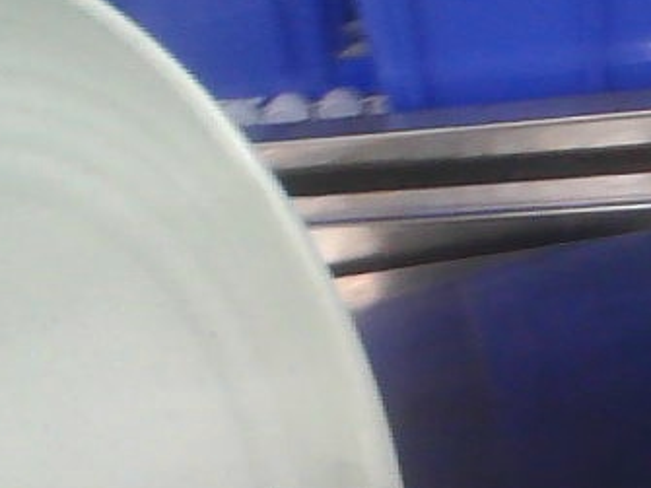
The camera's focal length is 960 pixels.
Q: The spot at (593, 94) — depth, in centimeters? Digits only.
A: 52.3
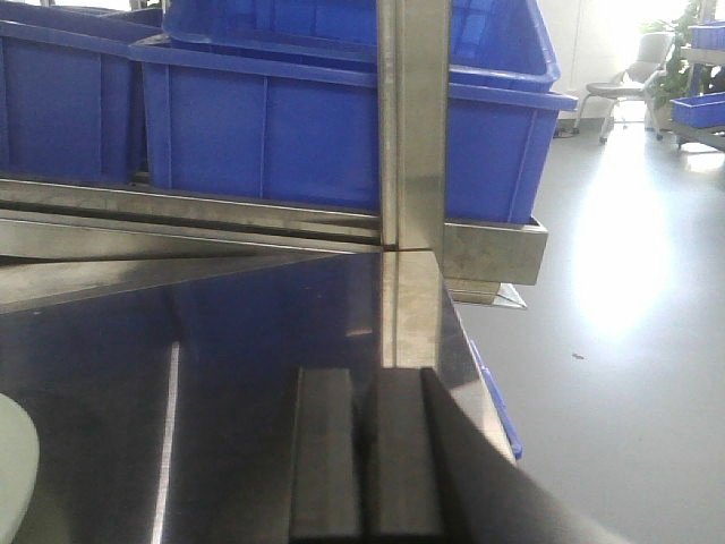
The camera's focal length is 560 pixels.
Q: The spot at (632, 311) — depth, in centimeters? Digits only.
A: 207.8
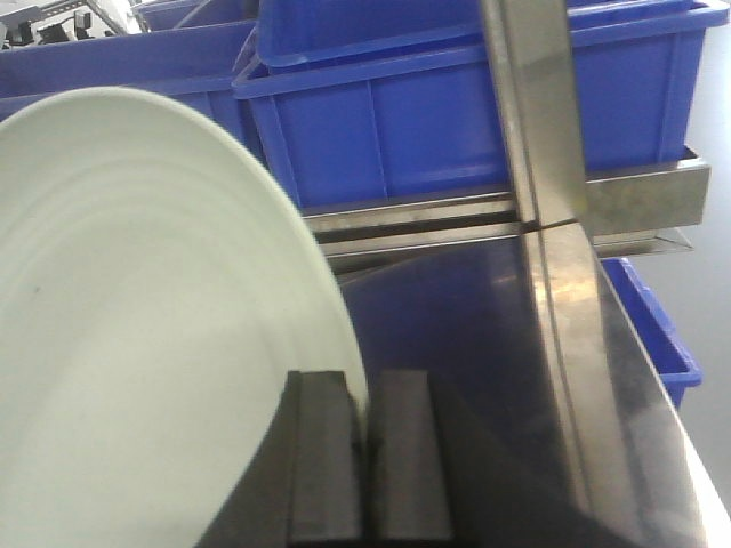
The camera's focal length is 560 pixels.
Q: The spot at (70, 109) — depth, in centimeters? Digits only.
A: 15.4
